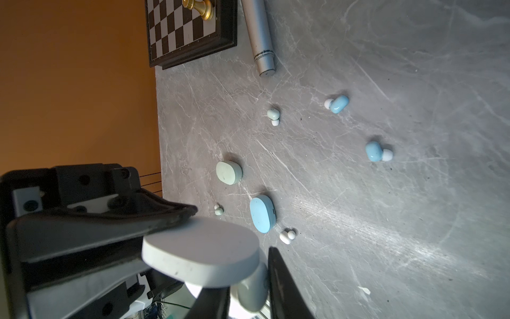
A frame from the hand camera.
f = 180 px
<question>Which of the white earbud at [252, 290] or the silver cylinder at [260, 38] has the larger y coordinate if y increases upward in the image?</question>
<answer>the silver cylinder</answer>
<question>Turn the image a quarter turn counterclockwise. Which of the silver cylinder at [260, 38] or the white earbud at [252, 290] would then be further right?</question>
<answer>the white earbud</answer>
